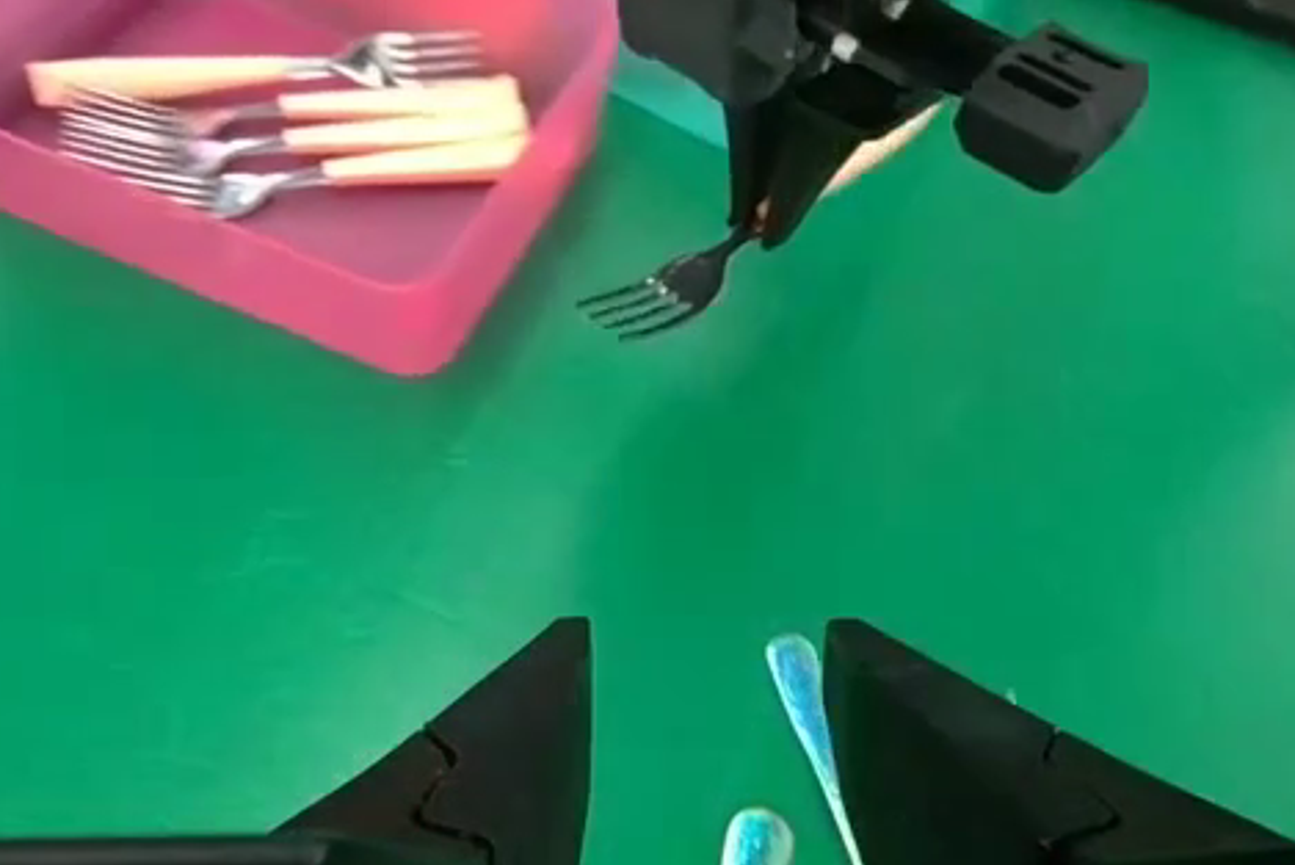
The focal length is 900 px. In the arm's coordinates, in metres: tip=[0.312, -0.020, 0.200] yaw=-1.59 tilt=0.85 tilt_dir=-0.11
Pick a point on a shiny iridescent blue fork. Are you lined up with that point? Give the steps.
Shiny iridescent blue fork: pixel (757, 841)
Spot straight below the gripper: (596, 862)
Gap right in the picture ≈ 0.054 m
Gap up in the picture ≈ 0.006 m
Picture right, in the arm's axes = (cos(yaw), sin(yaw)) = (cos(-1.59), sin(-1.59)) = (-0.019, -1.000)
Picture up, in the arm's axes = (-sin(yaw), cos(yaw)) = (1.000, -0.019)
Move = gap right × picture right + gap up × picture up = 0.054 × (-0.019, -1.000) + 0.006 × (1.000, -0.019) = (0.005, -0.054) m
New position = tip + move = (0.312, -0.020) + (0.005, -0.054) = (0.317, -0.074) m
Length of the move = √(0.005² + (-0.054)²) = 0.054 m
Lined up (within 0.02 m)? 0.054 ≥ 0.02, so no
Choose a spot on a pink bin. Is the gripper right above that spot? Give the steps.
Pink bin: pixel (352, 277)
Spot straight below the gripper: (596, 862)
Gap right in the picture ≈ -0.093 m
Gap up in the picture ≈ 0.182 m
Picture right, in the arm's axes = (cos(yaw), sin(yaw)) = (cos(-1.59), sin(-1.59)) = (-0.019, -1.000)
Picture up, in the arm's axes = (-sin(yaw), cos(yaw)) = (1.000, -0.019)
Move = gap right × picture right + gap up × picture up = -0.093 × (-0.019, -1.000) + 0.182 × (1.000, -0.019) = (0.184, 0.090) m
New position = tip + move = (0.312, -0.020) + (0.184, 0.090) = (0.496, 0.070) m
Length of the move = √(0.184² + 0.090²) = 0.205 m
Lined up (within 0.02 m)? 0.205 ≥ 0.02, so no
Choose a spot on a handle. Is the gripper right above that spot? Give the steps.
Handle: pixel (156, 78)
Spot straight below the gripper: (596, 862)
Gap right in the picture ≈ -0.211 m
Gap up in the picture ≈ 0.333 m
Picture right, in the arm's axes = (cos(yaw), sin(yaw)) = (cos(-1.59), sin(-1.59)) = (-0.019, -1.000)
Picture up, in the arm's axes = (-sin(yaw), cos(yaw)) = (1.000, -0.019)
Move = gap right × picture right + gap up × picture up = -0.211 × (-0.019, -1.000) + 0.333 × (1.000, -0.019) = (0.337, 0.205) m
New position = tip + move = (0.312, -0.020) + (0.337, 0.205) = (0.649, 0.185) m
Length of the move = √(0.337² + 0.205²) = 0.394 m
Lined up (within 0.02 m)? 0.394 ≥ 0.02, so no
